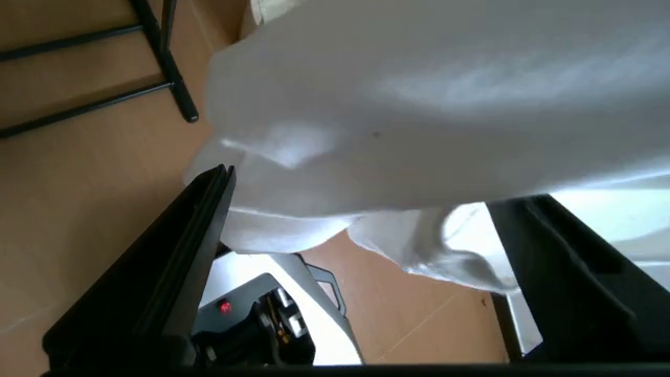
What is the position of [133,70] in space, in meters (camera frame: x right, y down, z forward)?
(-0.569, -0.343, 0.976)

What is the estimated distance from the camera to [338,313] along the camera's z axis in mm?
1040

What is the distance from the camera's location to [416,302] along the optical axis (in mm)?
1552

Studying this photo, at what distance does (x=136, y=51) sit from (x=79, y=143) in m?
0.304

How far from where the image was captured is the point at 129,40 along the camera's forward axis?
0.966 metres

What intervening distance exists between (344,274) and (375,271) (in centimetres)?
14.8

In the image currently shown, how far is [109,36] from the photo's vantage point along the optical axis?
0.936 meters

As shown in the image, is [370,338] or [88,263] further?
[370,338]

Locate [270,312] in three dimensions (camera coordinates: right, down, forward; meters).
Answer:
(-0.185, 0.370, 1.035)

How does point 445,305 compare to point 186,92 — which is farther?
point 445,305

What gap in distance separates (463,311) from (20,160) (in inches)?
71.57

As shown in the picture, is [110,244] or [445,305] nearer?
[110,244]

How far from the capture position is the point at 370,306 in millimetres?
1424

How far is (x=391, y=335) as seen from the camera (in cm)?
148.9

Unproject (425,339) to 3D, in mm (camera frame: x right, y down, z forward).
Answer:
(437, 699, 1593)

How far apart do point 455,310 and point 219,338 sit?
1.221 m

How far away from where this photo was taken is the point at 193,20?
3.424 ft

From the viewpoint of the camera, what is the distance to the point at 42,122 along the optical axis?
87.7 cm

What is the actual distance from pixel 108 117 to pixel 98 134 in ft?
0.175

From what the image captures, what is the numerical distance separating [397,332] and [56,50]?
5.065ft

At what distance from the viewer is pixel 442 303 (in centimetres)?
163.5
